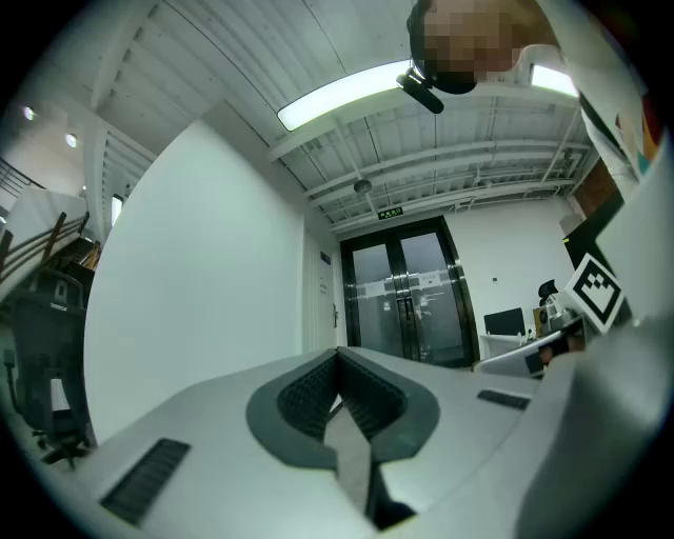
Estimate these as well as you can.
What is the distance between the camera and the point at column 458, row 190 in m?
Answer:
2.07
In terms of depth, which comes first from the camera: the point at column 353, row 255 or the point at column 330, row 325?
Answer:
point at column 330, row 325
I'd like the distance from the camera to the point at column 232, row 295. Use m.
Answer:
0.84
Of the point at column 421, row 177 and the point at column 445, row 283, which sits deeper in the scene?
Answer:
point at column 445, row 283
Tell me the distance from the viewpoint to the point at column 477, row 256. Use m.
Answer:
2.28
